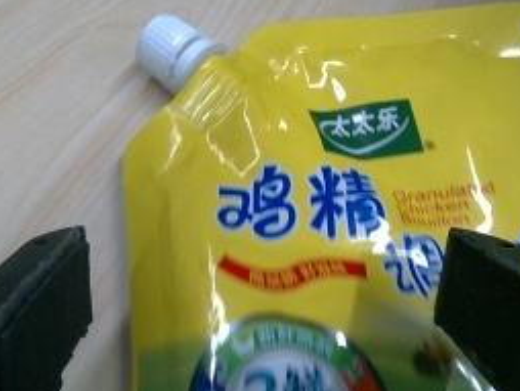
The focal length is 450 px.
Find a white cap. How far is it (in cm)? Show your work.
Pixel: (175, 48)
Endpoints: (154, 74), (193, 29)
Apparent size = √((193 - 154)² + (74 - 29)²) = 60 px
True size ≈ 1.9 cm
Distance = focal length · true size / apparent size = 450 · 1.9 / 60 = 14.2 cm
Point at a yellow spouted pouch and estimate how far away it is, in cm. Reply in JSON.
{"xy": [361, 136], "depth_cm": 13.3}
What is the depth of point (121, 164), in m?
0.140
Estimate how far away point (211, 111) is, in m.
0.127
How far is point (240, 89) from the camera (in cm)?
12.9
